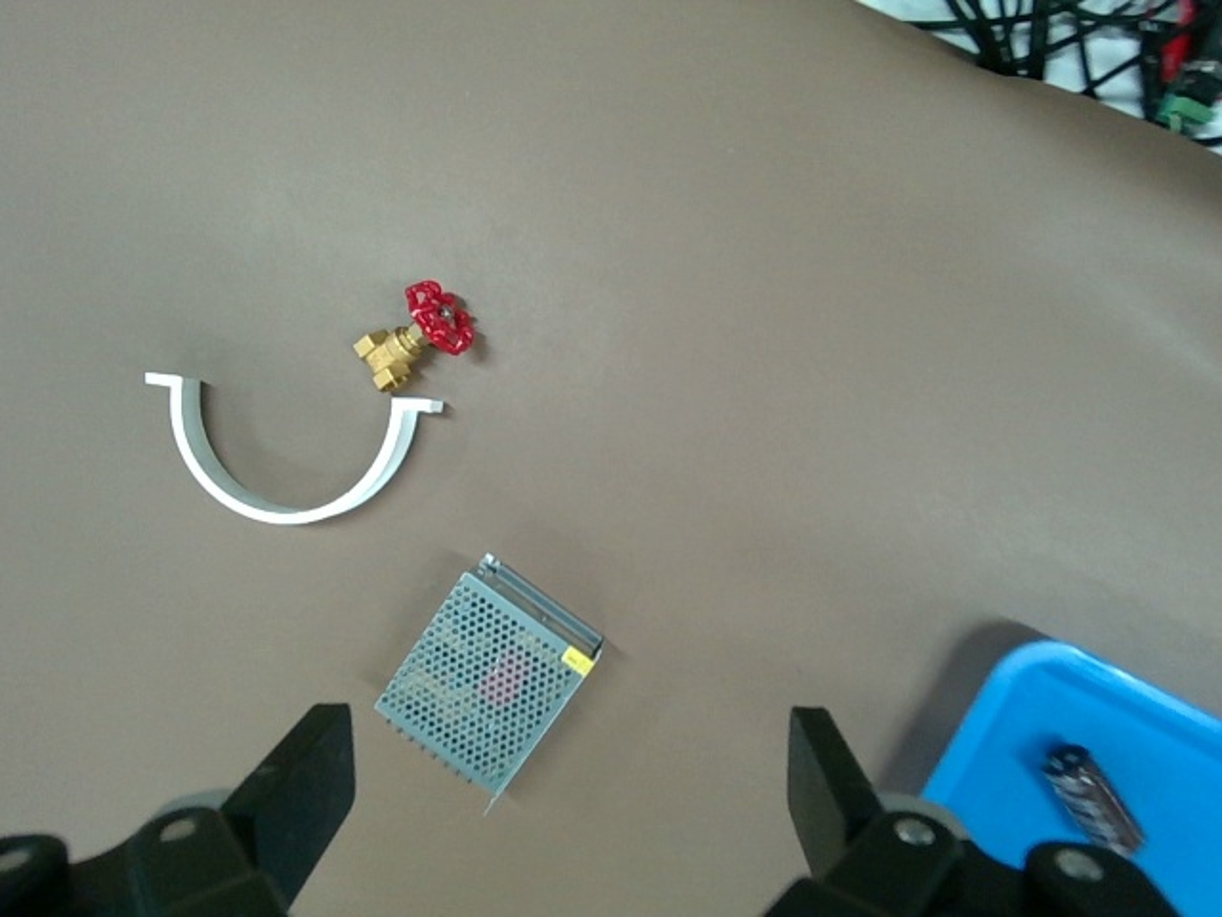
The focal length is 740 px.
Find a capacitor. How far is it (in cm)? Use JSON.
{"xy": [1091, 795], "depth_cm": 44.6}
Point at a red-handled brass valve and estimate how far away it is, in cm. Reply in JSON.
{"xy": [424, 339], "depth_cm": 46.6}
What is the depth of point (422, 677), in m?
0.47
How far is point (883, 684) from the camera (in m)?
0.48
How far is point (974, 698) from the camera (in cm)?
47.1
